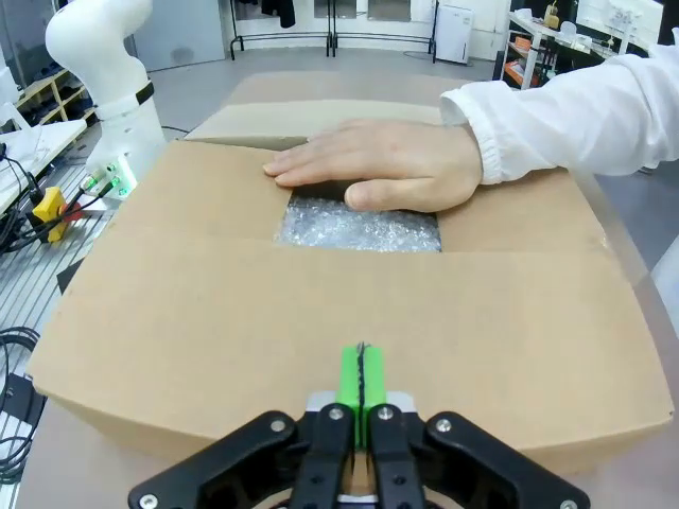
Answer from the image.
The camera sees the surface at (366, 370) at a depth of 125 mm.
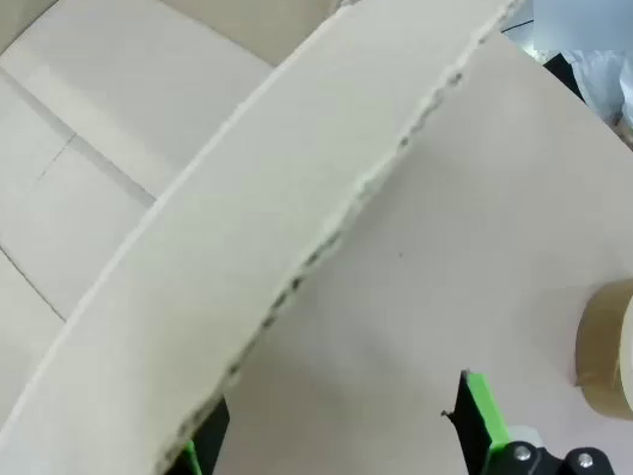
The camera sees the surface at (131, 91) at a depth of 273 mm.
